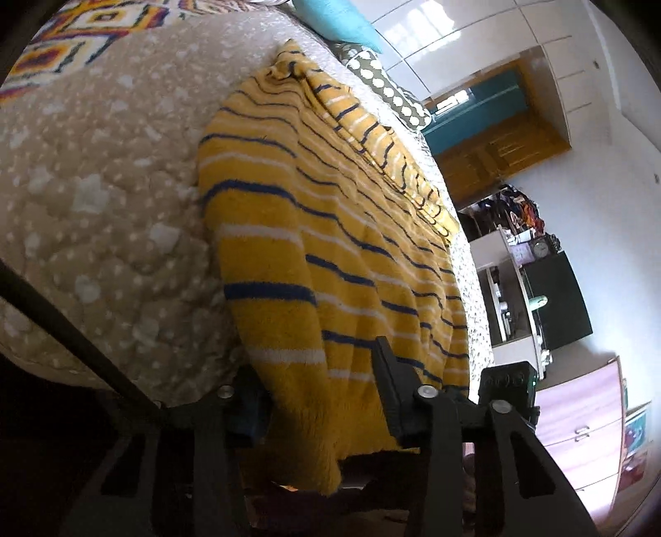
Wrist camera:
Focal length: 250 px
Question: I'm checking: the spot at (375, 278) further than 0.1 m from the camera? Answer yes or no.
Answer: yes

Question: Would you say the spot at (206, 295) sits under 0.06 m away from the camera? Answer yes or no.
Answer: no

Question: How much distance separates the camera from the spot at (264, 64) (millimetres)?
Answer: 222 mm

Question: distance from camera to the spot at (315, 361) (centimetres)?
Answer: 9 cm

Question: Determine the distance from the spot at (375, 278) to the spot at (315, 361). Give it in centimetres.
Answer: 11 cm

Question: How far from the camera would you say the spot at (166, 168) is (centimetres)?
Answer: 9 cm

